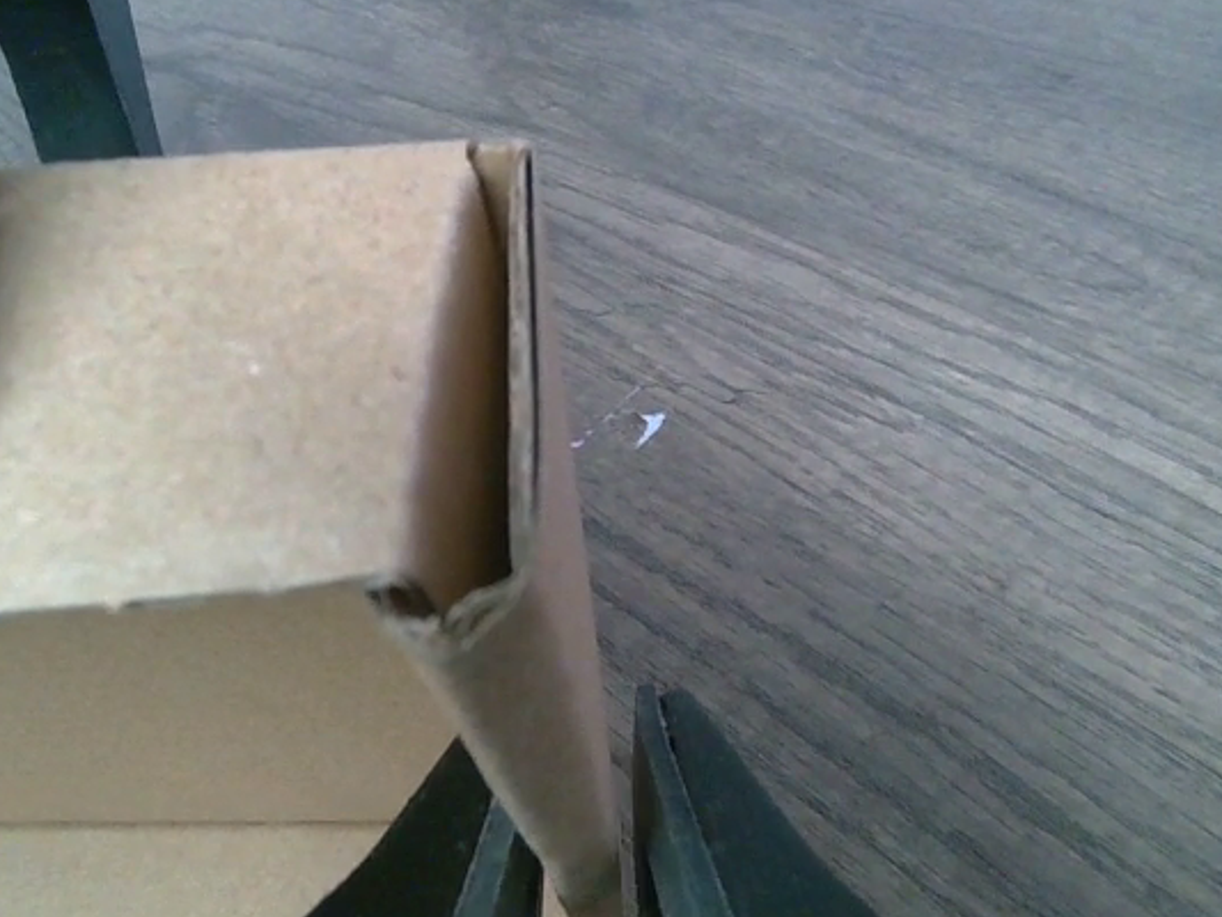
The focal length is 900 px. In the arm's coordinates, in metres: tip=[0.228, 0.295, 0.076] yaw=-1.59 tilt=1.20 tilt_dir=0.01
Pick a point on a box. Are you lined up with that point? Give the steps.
Box: pixel (225, 537)
Spot straight below the gripper: (585, 744)
Error right in the image ≈ -0.012 m
Error up in the image ≈ -0.015 m, after correcting for the viewing angle (in raw pixels, the point is above the landing spot)
Image right, in the arm's axes = (cos(yaw), sin(yaw)) = (cos(-1.59), sin(-1.59)) = (-0.019, -1.000)
Image up, in the arm's axes = (-sin(yaw), cos(yaw)) = (1.000, -0.019)
Move = error right × image right + error up × image up = -0.012 × (-0.019, -1.000) + (-0.015) × (1.000, -0.019) = (-0.015, 0.012) m
New position = tip + move = (0.228, 0.295) + (-0.015, 0.012) = (0.213, 0.307) m
Distance to move = √((-0.015)² + 0.012²) = 0.019 m
Lined up (within 0.02 m)? 0.019 < 0.02, so yes
